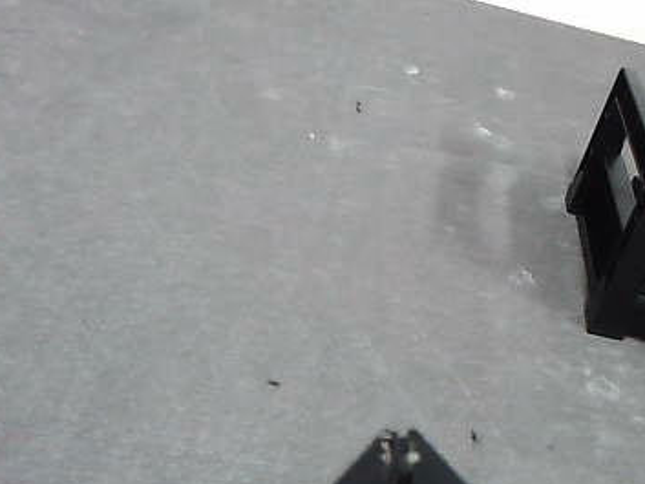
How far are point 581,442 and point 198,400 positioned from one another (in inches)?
5.36

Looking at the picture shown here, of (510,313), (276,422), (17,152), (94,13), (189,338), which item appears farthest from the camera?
(94,13)

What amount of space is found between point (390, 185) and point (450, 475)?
0.316 meters

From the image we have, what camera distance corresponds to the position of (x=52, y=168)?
37.4cm

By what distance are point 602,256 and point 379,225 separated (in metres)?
0.102

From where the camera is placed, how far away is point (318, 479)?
25.6cm

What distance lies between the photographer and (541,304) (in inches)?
14.07

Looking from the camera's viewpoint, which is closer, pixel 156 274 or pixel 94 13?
pixel 156 274

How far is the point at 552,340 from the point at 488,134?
0.191 metres

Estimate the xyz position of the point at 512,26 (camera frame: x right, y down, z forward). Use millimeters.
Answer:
(154, -175, 673)

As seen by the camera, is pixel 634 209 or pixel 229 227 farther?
pixel 229 227

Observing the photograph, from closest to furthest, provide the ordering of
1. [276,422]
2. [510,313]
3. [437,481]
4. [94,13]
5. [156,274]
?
[437,481], [276,422], [156,274], [510,313], [94,13]

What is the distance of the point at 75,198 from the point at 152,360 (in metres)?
0.102

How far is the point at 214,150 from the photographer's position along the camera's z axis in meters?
0.414

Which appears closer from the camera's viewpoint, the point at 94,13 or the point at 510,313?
the point at 510,313

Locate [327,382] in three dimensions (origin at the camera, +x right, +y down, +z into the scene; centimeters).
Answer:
(0.2, 5.0, 29.2)

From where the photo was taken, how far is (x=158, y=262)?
33.2 centimetres

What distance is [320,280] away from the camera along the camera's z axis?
1.122 ft

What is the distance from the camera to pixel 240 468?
25.4 cm

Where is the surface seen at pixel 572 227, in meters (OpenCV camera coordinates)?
(0.129, -0.008, 0.418)

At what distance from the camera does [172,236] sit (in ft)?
1.142

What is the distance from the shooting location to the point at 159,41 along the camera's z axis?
1.669 feet

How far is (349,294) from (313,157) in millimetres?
111
